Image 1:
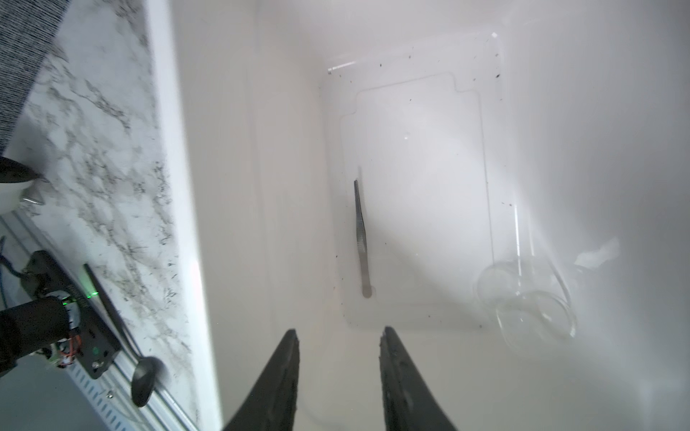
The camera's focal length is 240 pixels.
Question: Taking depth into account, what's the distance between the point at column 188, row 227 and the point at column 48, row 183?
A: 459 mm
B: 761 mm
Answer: A

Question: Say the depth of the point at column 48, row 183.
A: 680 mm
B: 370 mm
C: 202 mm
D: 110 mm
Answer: B

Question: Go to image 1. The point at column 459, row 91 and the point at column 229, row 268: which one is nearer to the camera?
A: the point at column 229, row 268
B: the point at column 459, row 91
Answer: A

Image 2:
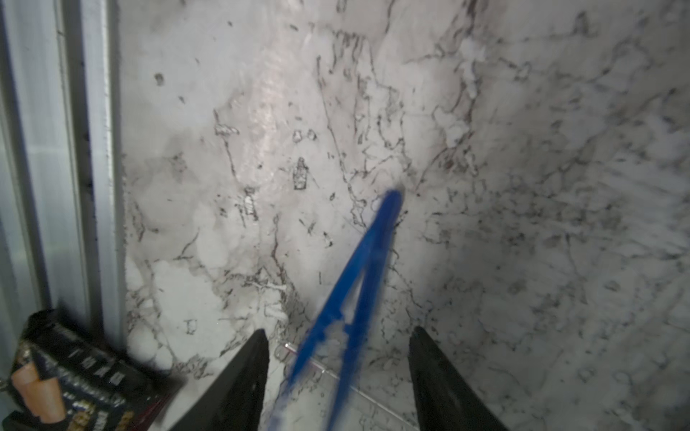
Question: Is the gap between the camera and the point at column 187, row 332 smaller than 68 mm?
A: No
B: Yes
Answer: A

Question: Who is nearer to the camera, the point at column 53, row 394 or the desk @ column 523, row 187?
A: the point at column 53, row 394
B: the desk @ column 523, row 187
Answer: B

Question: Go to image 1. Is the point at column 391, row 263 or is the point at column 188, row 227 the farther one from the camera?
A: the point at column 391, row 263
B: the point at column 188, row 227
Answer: A

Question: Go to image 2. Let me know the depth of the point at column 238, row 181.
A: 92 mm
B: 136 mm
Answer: A

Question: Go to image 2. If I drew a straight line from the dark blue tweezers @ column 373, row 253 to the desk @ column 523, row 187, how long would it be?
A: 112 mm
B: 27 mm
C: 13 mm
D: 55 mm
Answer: D

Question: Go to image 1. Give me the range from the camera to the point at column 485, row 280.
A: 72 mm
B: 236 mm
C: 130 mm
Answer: B

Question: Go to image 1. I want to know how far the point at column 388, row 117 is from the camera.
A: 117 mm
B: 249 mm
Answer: B

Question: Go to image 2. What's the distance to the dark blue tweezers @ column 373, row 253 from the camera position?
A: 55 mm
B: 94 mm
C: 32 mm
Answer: B

